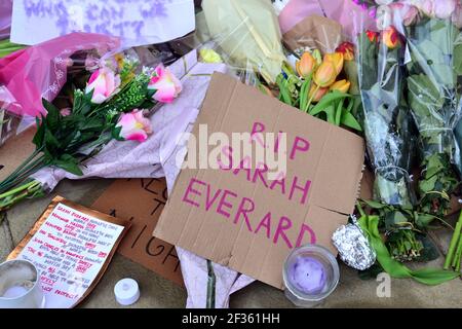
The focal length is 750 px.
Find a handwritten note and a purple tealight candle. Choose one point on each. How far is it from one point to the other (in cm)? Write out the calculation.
Handwritten note: pixel (70, 253), depth ≈ 138.7 cm
Purple tealight candle: pixel (308, 275), depth ≈ 132.9 cm
Gap across the image ≈ 43.5 cm
Depth gap = 138.7 - 132.9 = 5.8 cm
Total distance = √(gap across the image² + depth gap²) = √(43.5² + 5.8²) = 43.9 cm
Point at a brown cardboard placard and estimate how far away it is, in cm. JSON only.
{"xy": [251, 203], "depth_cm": 138.1}
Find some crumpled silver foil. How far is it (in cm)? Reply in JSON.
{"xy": [353, 247], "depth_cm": 135.1}
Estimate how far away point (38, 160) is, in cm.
148.5
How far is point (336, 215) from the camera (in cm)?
139.0
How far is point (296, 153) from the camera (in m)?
1.41
